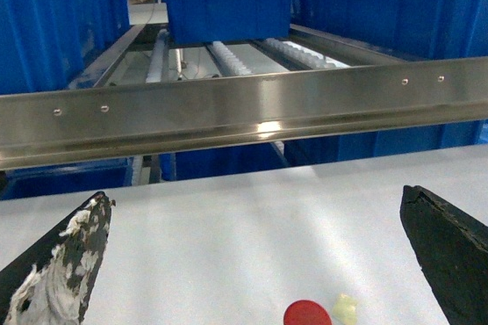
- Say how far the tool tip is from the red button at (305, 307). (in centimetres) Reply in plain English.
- The red button at (305, 307) is located 23.1 centimetres from the end effector's fingertips.
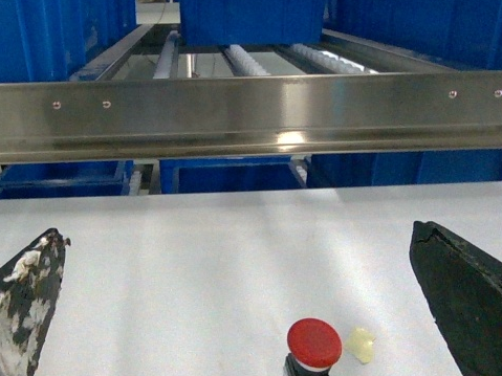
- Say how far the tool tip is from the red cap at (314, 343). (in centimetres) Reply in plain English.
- The red cap at (314, 343) is located 24.2 centimetres from the end effector's fingertips.
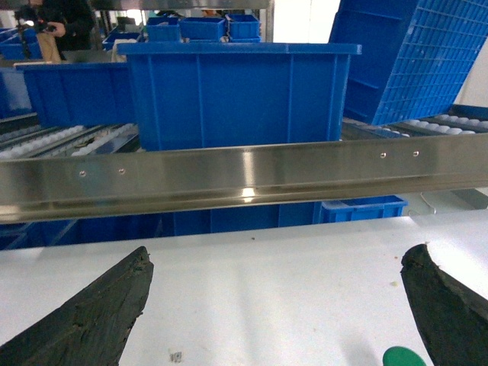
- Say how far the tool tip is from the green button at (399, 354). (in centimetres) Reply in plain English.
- The green button at (399, 354) is located 24.7 centimetres from the end effector's fingertips.
